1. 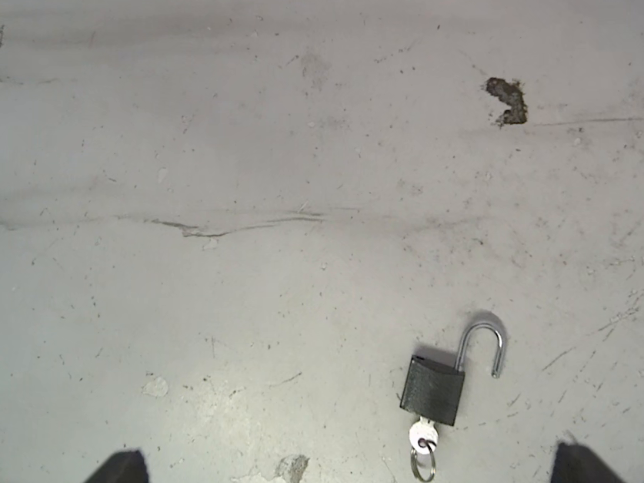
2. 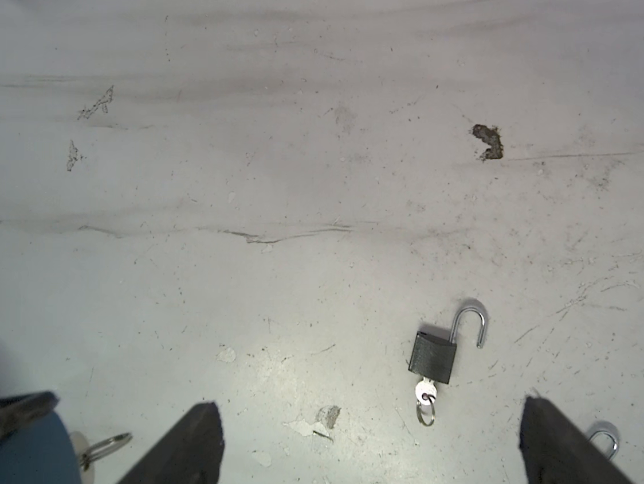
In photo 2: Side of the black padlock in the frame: right.
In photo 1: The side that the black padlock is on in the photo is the right.
